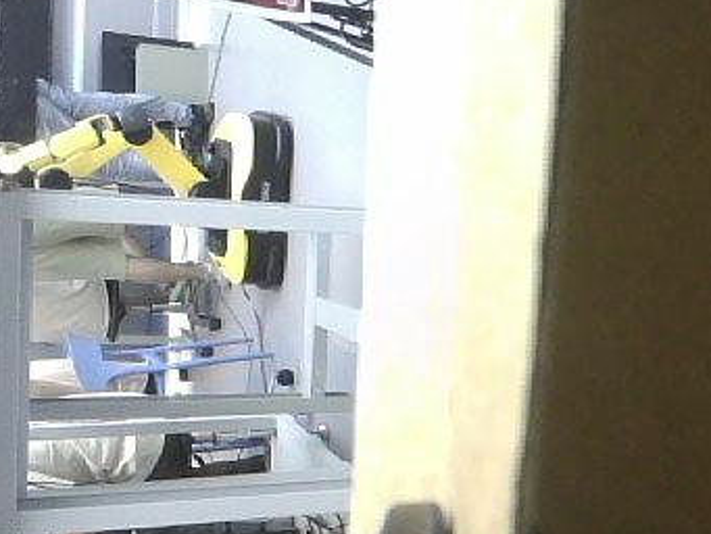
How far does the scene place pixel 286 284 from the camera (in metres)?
4.744

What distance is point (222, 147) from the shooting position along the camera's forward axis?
5.278 m

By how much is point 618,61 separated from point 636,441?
1.31 inches

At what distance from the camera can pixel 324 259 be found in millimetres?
4006

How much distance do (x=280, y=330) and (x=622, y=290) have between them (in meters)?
4.746

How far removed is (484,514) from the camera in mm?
94

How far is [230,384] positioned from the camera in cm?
523.2

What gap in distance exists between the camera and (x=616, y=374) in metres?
0.089

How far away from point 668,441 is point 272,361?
15.954 feet

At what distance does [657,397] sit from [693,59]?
0.030 meters

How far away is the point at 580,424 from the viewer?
8.9cm

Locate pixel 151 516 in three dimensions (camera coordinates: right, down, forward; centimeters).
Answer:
(-31.2, 38.4, 161.1)

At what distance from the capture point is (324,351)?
159.33 inches

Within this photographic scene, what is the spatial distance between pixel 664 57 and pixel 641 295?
0.067 feet

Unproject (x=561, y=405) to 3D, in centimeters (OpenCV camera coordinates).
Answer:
(1.8, 1.2, 8.8)

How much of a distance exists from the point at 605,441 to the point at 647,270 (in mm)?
16

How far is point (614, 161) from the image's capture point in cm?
8.7

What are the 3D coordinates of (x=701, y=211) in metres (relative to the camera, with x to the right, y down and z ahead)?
(0.030, -0.005, 0.089)
